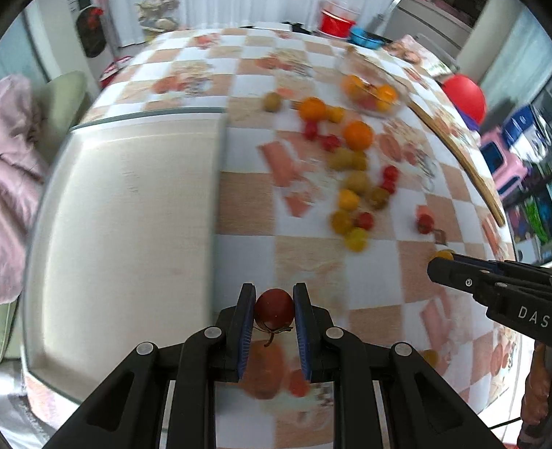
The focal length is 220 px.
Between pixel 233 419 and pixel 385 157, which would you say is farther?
pixel 385 157

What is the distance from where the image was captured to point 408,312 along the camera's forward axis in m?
0.18

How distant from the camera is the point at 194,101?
10.18 inches

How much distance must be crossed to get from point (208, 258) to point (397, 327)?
0.19m

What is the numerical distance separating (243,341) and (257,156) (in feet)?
0.64

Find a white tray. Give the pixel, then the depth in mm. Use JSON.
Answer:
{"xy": [127, 209], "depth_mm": 184}

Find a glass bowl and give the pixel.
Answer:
(372, 89)

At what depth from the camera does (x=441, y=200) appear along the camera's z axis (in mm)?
244

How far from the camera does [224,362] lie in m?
0.06

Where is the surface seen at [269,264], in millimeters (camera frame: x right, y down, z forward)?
(-6, 33, 187)

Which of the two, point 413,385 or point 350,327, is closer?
point 413,385

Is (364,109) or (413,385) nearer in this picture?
(413,385)

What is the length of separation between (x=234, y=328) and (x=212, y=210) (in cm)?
13.7

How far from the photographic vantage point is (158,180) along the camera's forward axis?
0.657ft

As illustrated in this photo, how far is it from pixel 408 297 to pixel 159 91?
1.380 ft

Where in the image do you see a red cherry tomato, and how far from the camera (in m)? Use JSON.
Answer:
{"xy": [274, 308], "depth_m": 0.106}

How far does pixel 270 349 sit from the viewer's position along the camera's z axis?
16.0 centimetres

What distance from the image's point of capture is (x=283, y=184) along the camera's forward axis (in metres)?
0.22

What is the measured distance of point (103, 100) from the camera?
245mm

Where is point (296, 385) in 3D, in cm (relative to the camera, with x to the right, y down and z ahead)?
(1.7, 13.1, 14.9)
